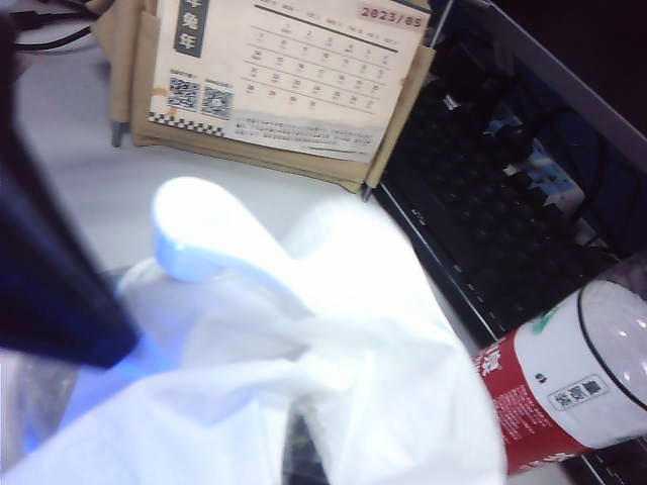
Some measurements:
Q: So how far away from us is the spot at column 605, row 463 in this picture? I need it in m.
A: 0.273 m
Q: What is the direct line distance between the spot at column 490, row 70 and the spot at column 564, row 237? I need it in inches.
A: 6.8 in
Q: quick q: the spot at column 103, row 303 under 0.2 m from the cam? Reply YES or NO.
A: YES
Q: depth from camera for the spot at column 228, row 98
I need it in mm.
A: 299 mm
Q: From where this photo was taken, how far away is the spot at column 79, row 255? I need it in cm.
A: 10.0 cm
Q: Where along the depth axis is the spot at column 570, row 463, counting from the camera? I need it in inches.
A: 11.1 in
